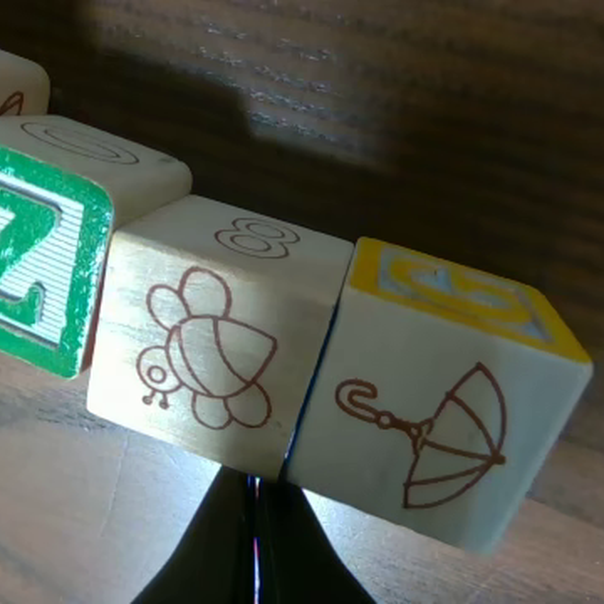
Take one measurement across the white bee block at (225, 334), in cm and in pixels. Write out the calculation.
True size ≈ 2.9 cm
Edge pixels: (103, 296), (316, 363)
Apparent size = √((316 - 103)² + (363 - 296)²) = 223 px
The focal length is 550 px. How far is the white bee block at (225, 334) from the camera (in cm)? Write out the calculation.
Distance from the camera = focal length · true size / apparent size = 550 · 2.9 / 223 = 7.2 cm
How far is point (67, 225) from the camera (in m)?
0.071
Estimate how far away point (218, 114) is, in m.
0.091
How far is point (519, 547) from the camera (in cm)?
10.3
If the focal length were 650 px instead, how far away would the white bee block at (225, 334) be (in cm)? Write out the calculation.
Distance from the camera = focal length · true size / apparent size = 650 · 2.9 / 223 = 8.5 cm
